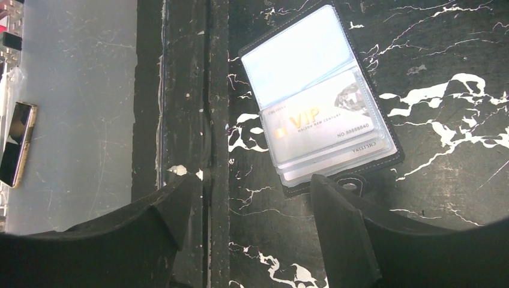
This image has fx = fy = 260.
From what you can see, is the whitish credit card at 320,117 too wide to fit between fingers opened to 2.4 cm?
1. Yes 2. No
-> 1. Yes
i want the small black bifold card holder at 331,138 where the whitish credit card at 320,117 is. how far left/right, up/down and forward/back in camera terms? (Unit: cm)
-> Left by 0.7 cm / up by 1.8 cm / forward by 0.6 cm.
